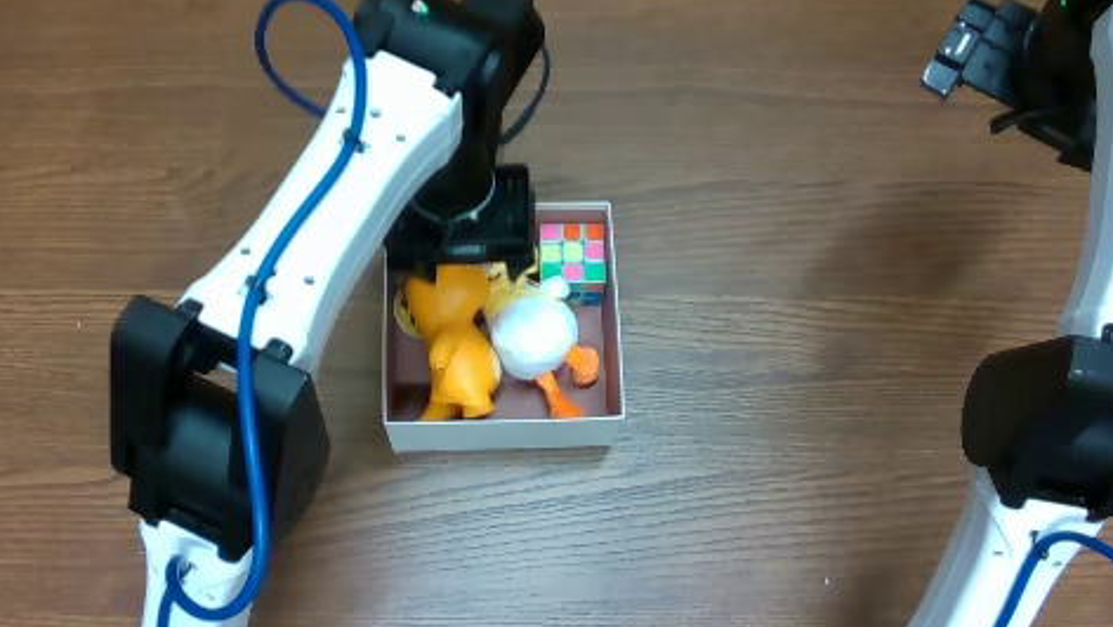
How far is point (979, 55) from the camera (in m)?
0.71
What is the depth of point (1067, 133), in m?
0.70
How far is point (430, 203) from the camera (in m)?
0.69
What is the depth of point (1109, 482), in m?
0.57
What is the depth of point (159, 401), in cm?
49.9
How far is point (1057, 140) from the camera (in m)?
0.71
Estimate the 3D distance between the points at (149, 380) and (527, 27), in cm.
33.8
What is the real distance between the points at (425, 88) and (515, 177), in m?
0.20
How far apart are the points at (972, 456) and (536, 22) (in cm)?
37.3
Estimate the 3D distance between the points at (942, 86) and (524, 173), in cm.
29.3
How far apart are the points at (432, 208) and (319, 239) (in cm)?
19.0
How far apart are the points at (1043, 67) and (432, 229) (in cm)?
39.6
